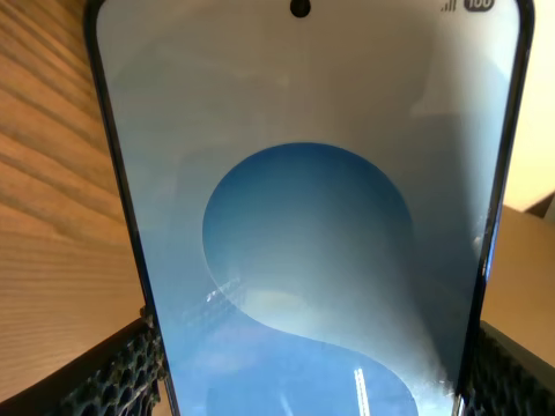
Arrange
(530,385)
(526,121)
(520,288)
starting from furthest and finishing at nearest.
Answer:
1. (520,288)
2. (526,121)
3. (530,385)

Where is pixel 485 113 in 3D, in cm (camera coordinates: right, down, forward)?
(3.8, -1.7, 6.5)

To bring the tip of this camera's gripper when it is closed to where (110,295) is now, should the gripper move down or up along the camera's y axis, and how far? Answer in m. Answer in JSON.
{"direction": "down", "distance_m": 0.030}

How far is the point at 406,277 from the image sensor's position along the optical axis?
7.9cm

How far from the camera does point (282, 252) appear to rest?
0.081 meters

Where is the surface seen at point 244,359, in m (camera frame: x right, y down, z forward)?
(-0.008, 0.037, 0.092)

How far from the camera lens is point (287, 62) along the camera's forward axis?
6.8cm

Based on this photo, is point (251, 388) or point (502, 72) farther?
point (251, 388)

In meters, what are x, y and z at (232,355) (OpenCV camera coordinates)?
(-0.010, 0.035, 0.092)

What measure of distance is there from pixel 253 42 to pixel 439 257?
0.056 metres

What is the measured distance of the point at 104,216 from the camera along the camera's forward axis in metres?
0.249

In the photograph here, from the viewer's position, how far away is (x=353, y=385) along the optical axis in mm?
90

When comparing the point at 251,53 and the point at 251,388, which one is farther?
the point at 251,388

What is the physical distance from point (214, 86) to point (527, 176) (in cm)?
73.6

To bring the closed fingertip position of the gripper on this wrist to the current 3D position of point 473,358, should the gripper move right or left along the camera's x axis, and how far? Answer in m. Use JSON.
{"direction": "right", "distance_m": 0.037}

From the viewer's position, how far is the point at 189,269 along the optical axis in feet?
0.279

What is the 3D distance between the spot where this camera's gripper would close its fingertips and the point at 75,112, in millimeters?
173

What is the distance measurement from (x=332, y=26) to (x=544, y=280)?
0.889 m

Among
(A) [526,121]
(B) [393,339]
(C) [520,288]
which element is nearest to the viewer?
(B) [393,339]

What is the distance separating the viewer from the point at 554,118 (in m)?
0.457

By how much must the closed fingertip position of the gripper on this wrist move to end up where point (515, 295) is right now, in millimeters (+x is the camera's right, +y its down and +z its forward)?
(497, 152, 654)

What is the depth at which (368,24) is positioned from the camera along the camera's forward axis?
0.063 m

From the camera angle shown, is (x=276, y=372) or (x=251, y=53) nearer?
(x=251, y=53)

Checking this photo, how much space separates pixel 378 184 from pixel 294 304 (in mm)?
33

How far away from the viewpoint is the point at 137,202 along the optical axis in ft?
0.267

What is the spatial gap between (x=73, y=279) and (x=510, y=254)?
829 millimetres
